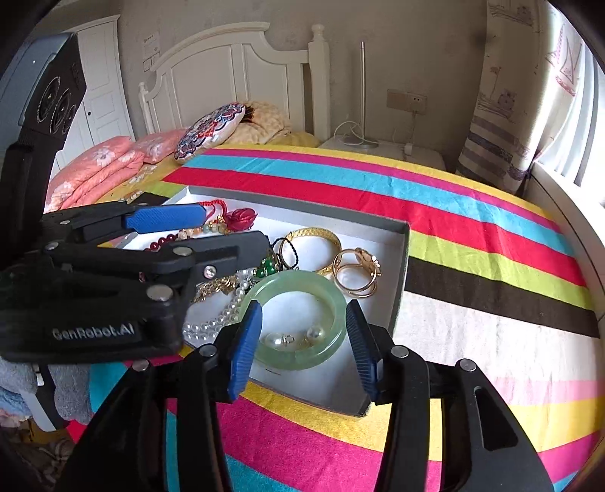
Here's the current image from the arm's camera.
- camera depth of the point at (x=226, y=411): 12.2cm
- line length the point at (x=416, y=218) to the point at (x=141, y=171): 129.2cm
- farther of the point at (x=406, y=358) and the point at (x=141, y=171): the point at (x=141, y=171)
- closer one (the point at (x=209, y=115), the point at (x=416, y=218)): the point at (x=416, y=218)
- 3D distance between the point at (x=226, y=411) and the point at (x=303, y=62): 116.0cm
- the point at (x=386, y=431) distance from the point at (x=406, y=358): 8.4cm
- the point at (x=303, y=62) distance to camera: 79.2cm
